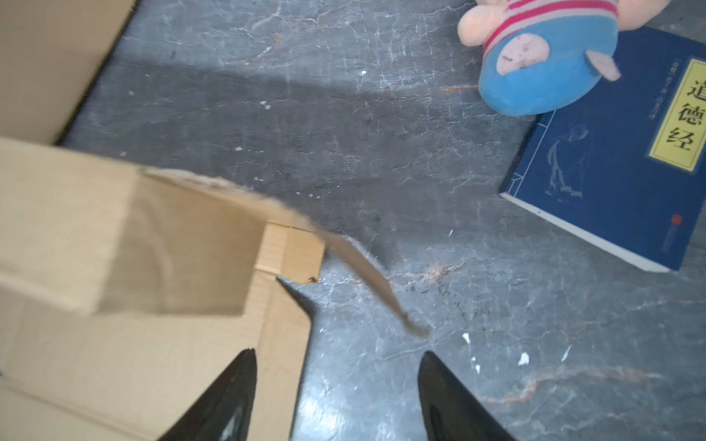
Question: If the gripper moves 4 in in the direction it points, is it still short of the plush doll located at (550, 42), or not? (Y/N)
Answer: Y

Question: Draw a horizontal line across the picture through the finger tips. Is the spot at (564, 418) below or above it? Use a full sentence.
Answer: The spot at (564, 418) appears below the finger tips in the picture.

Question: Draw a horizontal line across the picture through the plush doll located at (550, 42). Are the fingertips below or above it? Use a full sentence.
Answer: In the picture, the fingertips are below the plush doll located at (550, 42).

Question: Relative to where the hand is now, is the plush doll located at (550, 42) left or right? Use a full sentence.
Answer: From the hand's current position, the plush doll located at (550, 42) is to the right.

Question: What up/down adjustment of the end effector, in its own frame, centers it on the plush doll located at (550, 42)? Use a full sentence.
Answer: The up/down move of the end effector in its own frame that lines it up with the plush doll located at (550, 42) is 4.5 in up.

